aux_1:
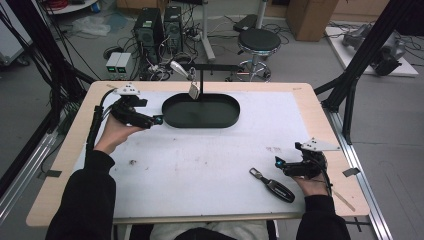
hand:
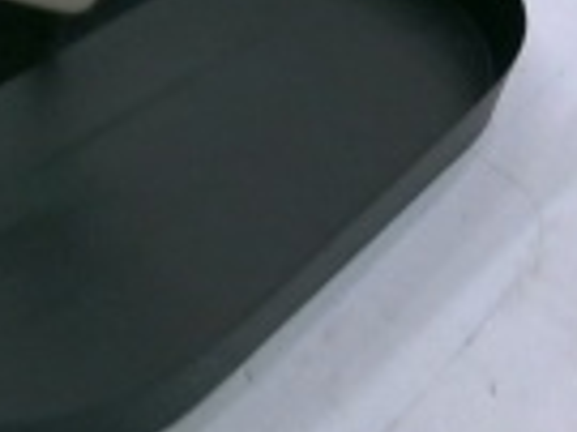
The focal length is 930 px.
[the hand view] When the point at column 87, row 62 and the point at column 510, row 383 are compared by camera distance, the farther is the point at column 87, row 62.
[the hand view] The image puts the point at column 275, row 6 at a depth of 381 millimeters.
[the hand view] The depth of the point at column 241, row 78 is 345 millimeters.
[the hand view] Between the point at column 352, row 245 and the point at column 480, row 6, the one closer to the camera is the point at column 352, row 245.
